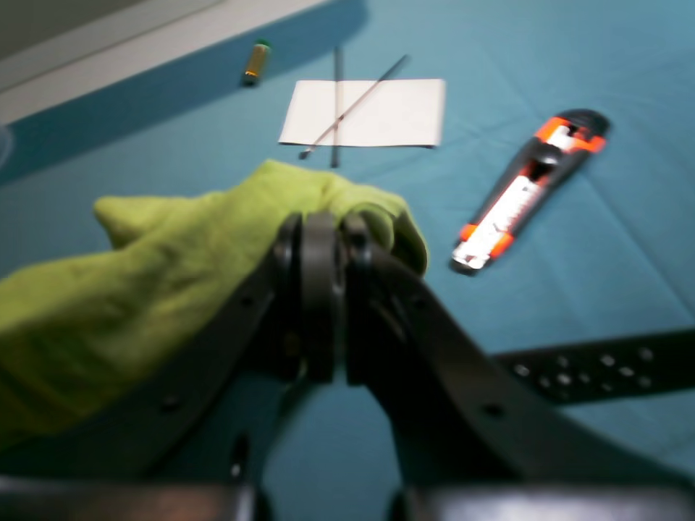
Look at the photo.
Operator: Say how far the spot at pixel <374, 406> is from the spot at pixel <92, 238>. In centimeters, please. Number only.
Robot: 27.8
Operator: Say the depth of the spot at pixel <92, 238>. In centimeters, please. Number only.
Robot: 33.7
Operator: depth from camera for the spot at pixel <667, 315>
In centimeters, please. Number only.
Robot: 25.9
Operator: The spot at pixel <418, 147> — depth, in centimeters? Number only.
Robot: 34.2
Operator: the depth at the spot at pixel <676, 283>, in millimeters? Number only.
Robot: 266
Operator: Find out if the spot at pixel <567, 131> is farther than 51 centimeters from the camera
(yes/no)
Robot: no
